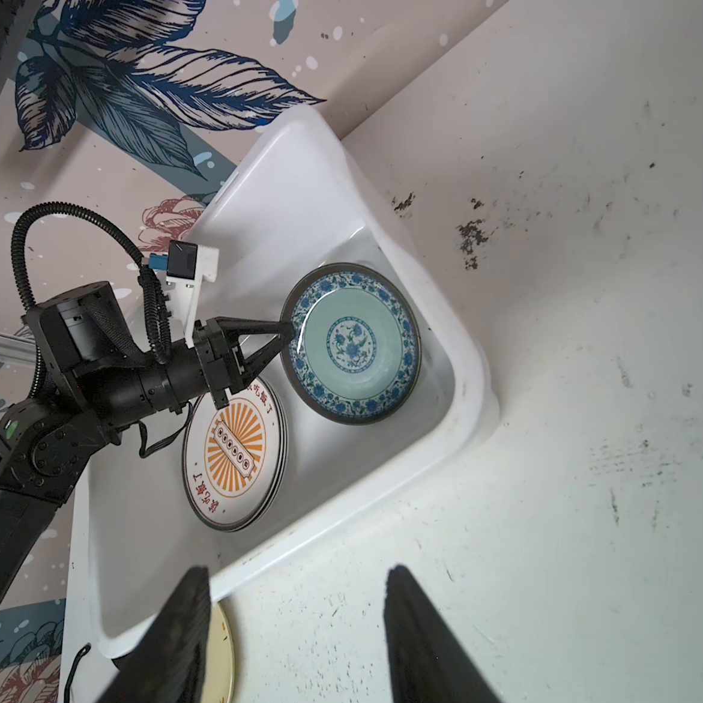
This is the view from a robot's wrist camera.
how wide is the teal plate at pixel x=352, y=351, more than 9 centimeters?
Yes

